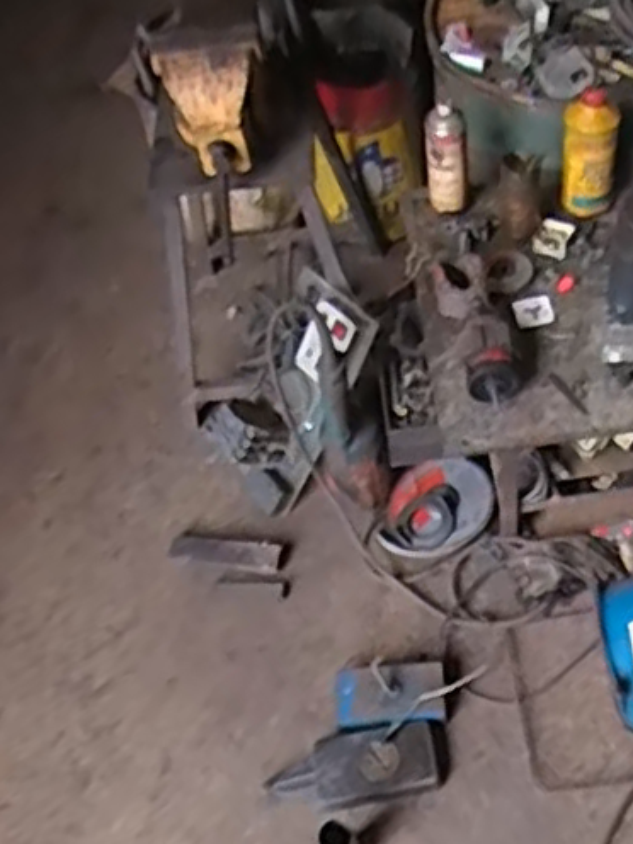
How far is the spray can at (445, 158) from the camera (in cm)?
166.0
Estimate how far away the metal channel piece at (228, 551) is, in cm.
168.6
